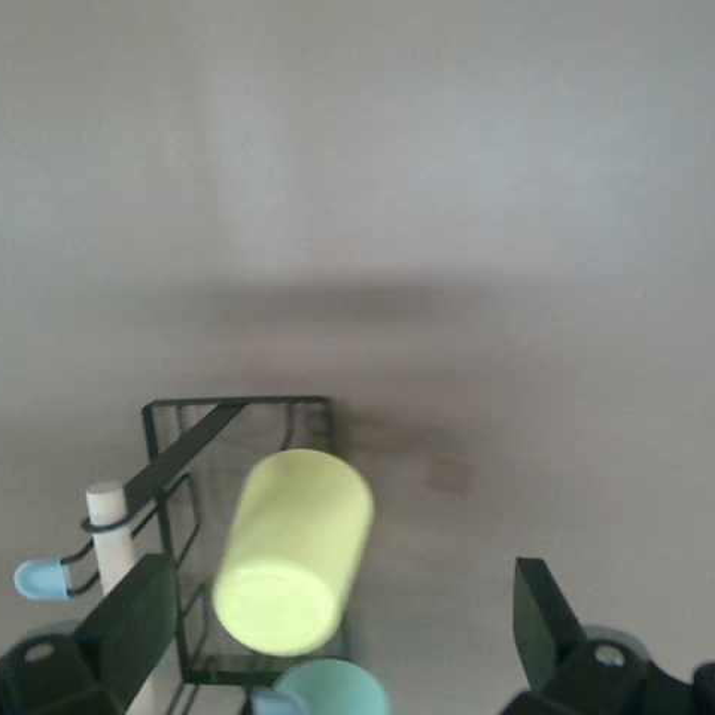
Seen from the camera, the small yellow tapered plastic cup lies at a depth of 287 millimetres.
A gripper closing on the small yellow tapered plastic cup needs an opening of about 63 millimetres.
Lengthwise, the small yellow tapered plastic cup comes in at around 101 millimetres.
